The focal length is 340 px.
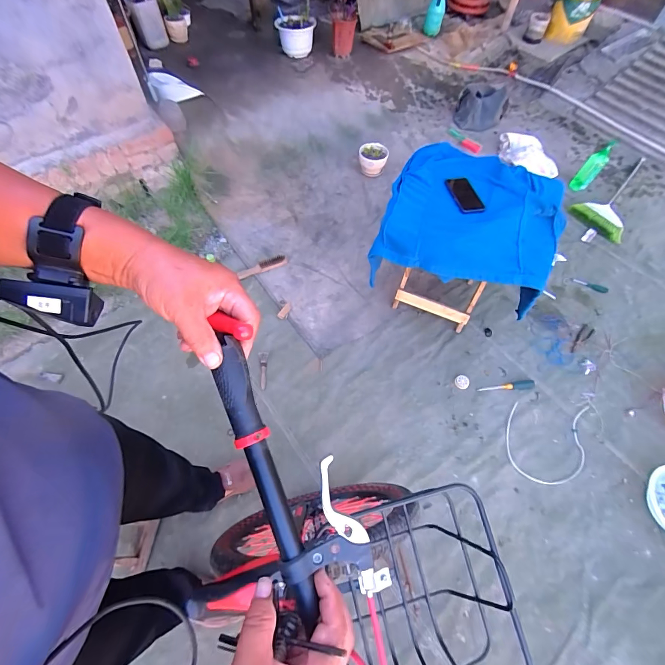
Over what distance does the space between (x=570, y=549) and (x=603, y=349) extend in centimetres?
73.4

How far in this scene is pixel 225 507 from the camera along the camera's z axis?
1.074 m

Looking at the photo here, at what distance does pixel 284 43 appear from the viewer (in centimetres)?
226.0

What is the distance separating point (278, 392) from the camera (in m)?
1.298

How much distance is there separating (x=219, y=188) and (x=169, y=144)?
1.002 feet

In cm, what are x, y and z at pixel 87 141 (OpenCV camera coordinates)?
(-112.6, -87.6, 156.2)

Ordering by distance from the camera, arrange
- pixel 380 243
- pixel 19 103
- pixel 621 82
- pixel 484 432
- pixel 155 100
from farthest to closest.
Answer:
pixel 155 100 → pixel 621 82 → pixel 19 103 → pixel 484 432 → pixel 380 243

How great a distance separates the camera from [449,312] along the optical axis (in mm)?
1332

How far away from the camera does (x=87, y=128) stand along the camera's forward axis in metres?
1.532

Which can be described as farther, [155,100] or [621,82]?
[155,100]

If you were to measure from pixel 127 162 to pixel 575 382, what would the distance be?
223.8 centimetres

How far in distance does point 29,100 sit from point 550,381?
7.667ft

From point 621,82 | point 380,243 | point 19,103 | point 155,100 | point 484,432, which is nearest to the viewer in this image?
point 380,243

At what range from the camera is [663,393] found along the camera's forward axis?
4.020ft

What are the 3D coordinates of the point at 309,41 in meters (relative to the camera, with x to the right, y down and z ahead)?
(-0.148, -1.847, 2.163)

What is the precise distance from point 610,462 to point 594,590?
1.252 ft

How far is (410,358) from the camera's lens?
134.7 cm

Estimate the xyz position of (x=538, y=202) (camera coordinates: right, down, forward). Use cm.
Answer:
(61.3, -38.6, 101.3)

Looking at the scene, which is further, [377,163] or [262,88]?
[262,88]

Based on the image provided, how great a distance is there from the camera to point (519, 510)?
107.4 centimetres

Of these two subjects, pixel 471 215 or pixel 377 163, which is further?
pixel 377 163

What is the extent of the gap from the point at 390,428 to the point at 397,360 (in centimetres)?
27.2

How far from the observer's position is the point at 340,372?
1.328 m
